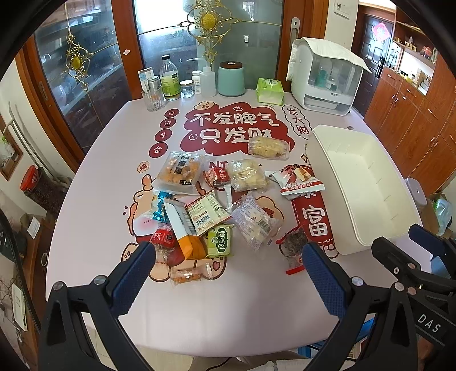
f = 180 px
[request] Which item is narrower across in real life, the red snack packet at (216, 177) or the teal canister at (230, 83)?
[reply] the red snack packet
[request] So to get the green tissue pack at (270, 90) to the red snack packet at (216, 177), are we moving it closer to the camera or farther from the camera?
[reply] closer
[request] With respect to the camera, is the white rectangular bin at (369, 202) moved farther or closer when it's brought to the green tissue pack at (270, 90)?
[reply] farther
